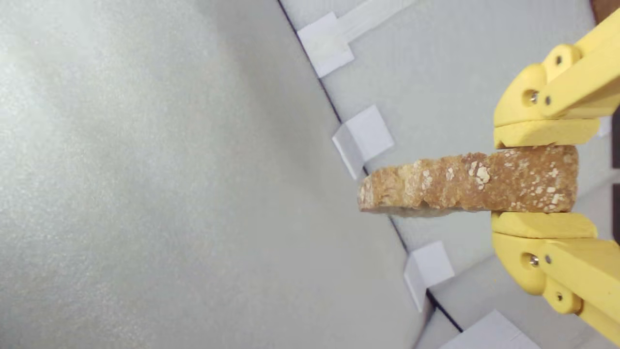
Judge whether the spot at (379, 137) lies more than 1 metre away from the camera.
No
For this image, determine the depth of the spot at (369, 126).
The spot at (369, 126) appears at a camera distance of 0.594 metres.
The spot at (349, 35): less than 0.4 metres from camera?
No
